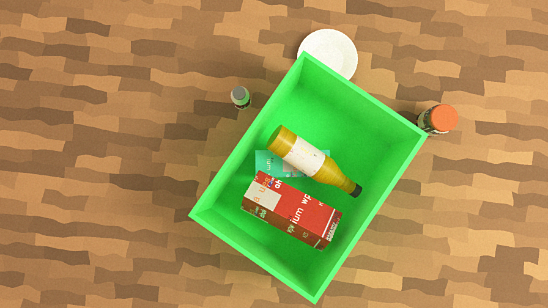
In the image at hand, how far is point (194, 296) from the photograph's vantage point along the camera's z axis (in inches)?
40.88

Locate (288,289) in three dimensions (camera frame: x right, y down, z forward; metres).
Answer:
(0.036, 0.331, 1.040)

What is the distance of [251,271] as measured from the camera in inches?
41.05

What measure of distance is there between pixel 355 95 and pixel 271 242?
414 mm

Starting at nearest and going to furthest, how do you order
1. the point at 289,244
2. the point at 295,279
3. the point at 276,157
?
the point at 295,279 < the point at 276,157 < the point at 289,244

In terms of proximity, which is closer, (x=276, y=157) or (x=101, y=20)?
(x=276, y=157)

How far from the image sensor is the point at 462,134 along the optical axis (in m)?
1.07

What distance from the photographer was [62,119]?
1066 mm

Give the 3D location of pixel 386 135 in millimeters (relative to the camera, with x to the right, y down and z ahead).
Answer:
(265, -44, 1009)

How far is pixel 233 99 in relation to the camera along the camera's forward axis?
3.252ft

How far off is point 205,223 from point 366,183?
42.6 centimetres

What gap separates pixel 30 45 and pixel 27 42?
0.037 feet

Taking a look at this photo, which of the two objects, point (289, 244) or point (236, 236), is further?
point (289, 244)

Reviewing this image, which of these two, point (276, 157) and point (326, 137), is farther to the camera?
point (326, 137)

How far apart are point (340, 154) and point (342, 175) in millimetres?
135

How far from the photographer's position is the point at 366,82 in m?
1.07

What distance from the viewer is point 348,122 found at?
106.5 cm

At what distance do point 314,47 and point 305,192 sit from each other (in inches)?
14.28

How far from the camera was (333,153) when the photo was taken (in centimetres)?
105.9

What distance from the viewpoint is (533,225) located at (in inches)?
41.43

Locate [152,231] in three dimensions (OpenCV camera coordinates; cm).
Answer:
(-29.8, 19.1, 104.8)

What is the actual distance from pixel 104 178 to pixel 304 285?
0.55 meters

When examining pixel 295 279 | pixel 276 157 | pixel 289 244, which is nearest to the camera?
pixel 295 279
